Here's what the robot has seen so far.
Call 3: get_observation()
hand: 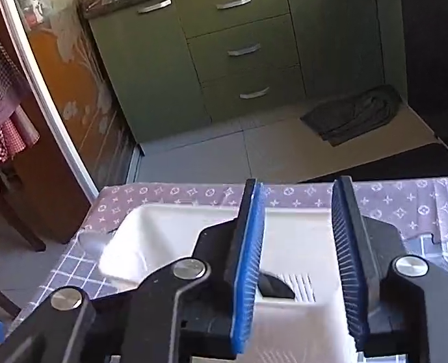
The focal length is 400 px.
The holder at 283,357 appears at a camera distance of 0.8 feet.
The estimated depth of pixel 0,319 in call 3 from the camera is 4.5 feet.
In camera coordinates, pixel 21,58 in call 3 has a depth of 3.6 feet.
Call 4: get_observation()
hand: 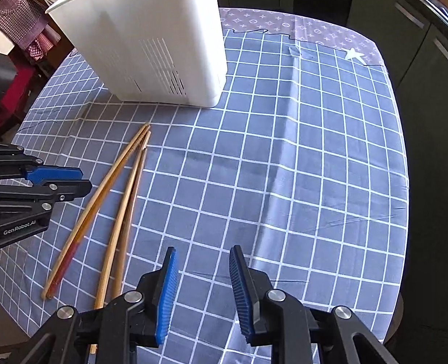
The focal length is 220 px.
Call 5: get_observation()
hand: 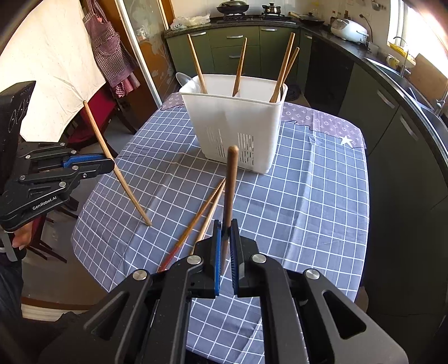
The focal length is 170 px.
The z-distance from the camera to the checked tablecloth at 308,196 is 0.9 feet.
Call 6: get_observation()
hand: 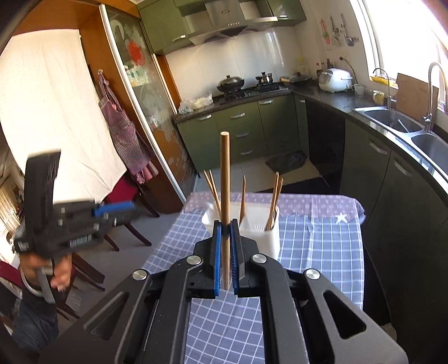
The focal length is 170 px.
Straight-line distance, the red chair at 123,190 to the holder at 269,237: 4.7 feet.
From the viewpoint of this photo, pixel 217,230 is 0.4 feet away.
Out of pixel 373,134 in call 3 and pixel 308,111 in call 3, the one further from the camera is pixel 308,111 in call 3.
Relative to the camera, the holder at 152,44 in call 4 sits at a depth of 0.5 feet.
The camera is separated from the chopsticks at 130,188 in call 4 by 0.7 feet.
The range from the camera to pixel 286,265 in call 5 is 0.8 feet.
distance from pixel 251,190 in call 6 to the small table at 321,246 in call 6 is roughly 4.5 feet
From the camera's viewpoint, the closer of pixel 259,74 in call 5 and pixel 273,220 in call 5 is pixel 273,220 in call 5.
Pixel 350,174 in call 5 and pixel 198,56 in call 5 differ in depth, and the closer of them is pixel 350,174 in call 5.
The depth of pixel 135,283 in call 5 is 0.2 feet.
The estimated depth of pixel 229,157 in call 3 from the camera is 6.1 feet.
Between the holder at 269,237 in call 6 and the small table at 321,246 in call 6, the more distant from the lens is the small table.
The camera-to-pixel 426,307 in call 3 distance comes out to 0.2 feet.
